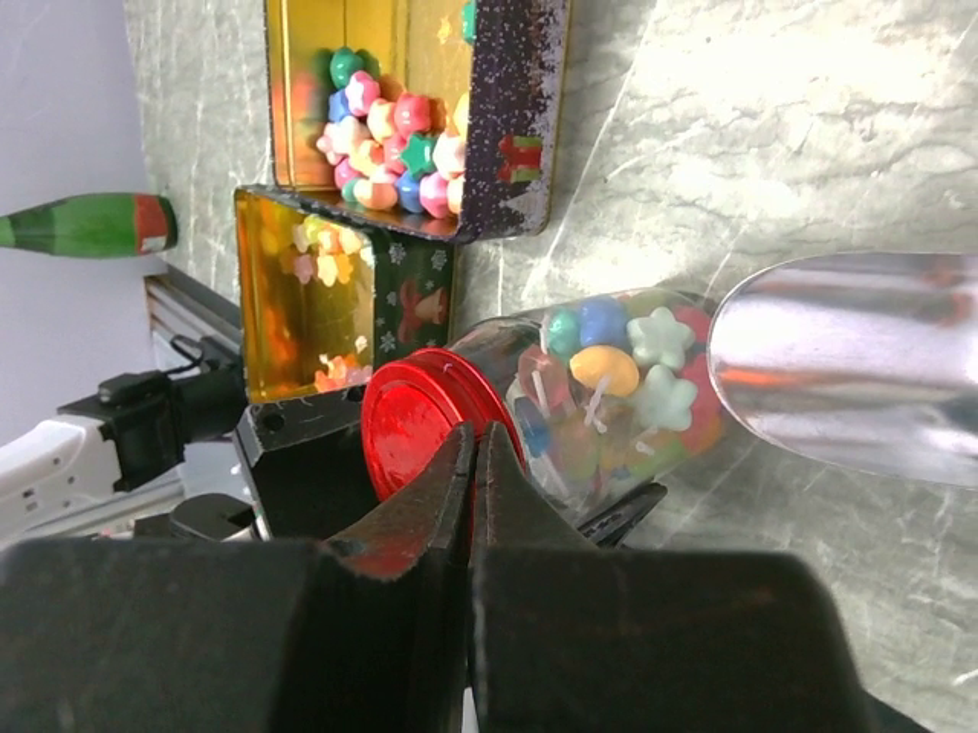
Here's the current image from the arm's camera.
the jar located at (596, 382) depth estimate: 18.8 cm
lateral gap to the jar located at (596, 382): right: 3.5 cm
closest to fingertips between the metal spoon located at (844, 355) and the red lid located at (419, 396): the red lid
